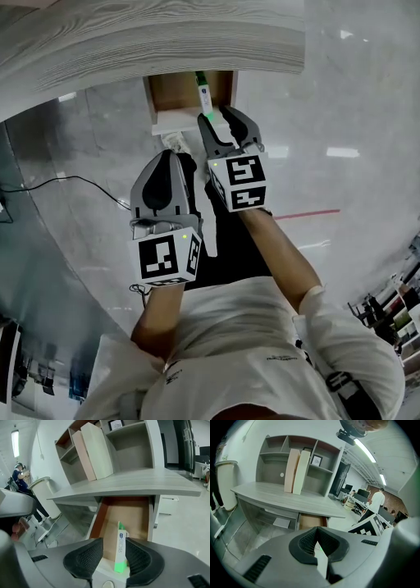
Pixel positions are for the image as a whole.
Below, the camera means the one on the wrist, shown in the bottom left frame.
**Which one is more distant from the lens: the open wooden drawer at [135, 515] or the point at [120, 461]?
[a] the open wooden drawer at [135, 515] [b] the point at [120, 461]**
[b]

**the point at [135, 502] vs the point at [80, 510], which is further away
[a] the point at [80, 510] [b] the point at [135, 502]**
[a]

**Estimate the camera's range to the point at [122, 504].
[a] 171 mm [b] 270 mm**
[b]

